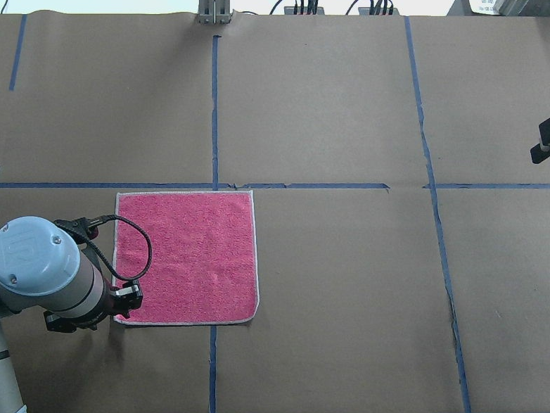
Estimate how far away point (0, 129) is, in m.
0.93
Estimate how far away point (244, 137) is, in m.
0.94
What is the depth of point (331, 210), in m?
0.89
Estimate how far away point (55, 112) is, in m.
0.94
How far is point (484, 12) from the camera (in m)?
1.08
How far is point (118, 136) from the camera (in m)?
0.93
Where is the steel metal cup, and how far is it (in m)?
(508, 3), 1.077 m
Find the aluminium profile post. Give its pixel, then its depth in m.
(214, 7), 0.992 m
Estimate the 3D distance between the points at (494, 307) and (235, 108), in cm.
58.2
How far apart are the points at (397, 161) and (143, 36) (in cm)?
57.2
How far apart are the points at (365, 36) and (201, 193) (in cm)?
49.4
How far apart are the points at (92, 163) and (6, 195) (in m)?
0.16
